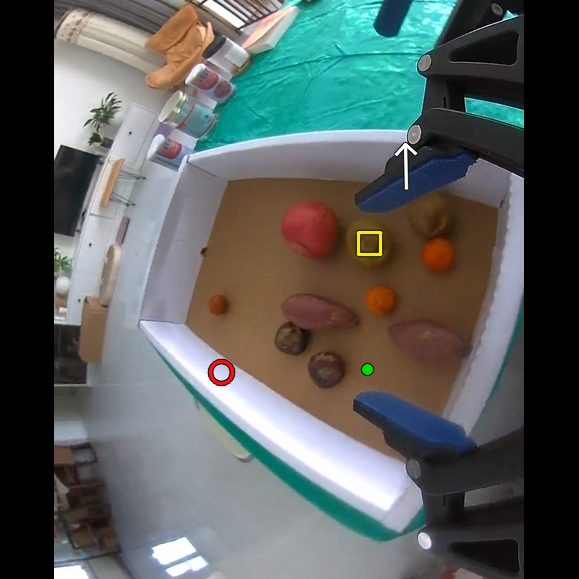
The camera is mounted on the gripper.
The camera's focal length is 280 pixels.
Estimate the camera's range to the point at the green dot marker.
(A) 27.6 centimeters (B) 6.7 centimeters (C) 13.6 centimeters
(A) 27.6 centimeters
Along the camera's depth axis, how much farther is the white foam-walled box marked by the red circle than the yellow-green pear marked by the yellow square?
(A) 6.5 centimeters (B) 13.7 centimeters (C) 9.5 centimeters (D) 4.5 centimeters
(C) 9.5 centimeters
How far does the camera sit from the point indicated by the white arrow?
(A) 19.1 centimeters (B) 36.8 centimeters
(A) 19.1 centimeters
